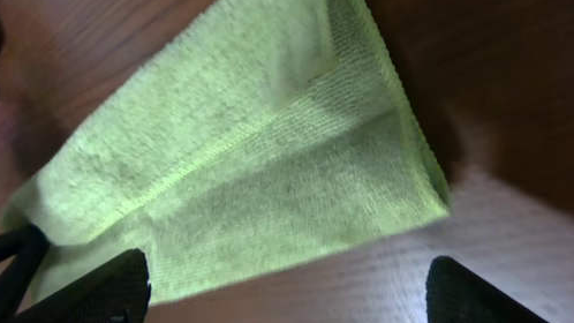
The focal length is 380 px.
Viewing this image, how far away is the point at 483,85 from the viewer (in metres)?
0.12

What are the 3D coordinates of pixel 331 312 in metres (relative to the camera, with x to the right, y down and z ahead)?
(0.019, 0.066, 0.167)

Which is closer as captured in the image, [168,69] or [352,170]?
[352,170]

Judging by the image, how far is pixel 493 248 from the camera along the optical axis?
0.418 feet

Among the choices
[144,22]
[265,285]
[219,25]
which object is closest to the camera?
[219,25]

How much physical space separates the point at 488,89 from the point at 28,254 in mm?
288

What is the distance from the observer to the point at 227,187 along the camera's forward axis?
17.8cm

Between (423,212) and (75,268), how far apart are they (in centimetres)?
22.9

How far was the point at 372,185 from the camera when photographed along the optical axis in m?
0.14

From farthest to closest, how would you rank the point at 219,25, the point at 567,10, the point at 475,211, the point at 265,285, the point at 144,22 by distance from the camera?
1. the point at 144,22
2. the point at 265,285
3. the point at 219,25
4. the point at 475,211
5. the point at 567,10

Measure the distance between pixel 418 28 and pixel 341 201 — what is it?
69mm

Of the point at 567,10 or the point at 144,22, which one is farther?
the point at 144,22

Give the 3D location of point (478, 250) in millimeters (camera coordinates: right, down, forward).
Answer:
(66, 31, 130)

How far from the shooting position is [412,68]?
13.4 cm

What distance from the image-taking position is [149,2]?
20.6cm

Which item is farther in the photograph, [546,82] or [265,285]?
[265,285]

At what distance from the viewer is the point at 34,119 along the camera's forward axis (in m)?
0.30

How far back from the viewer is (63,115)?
0.27 metres

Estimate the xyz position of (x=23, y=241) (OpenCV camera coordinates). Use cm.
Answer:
(-18.1, 5.5, 25.7)

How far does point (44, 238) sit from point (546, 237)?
295 millimetres

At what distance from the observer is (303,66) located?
0.14 m

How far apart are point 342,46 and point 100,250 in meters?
0.20

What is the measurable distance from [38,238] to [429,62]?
276mm
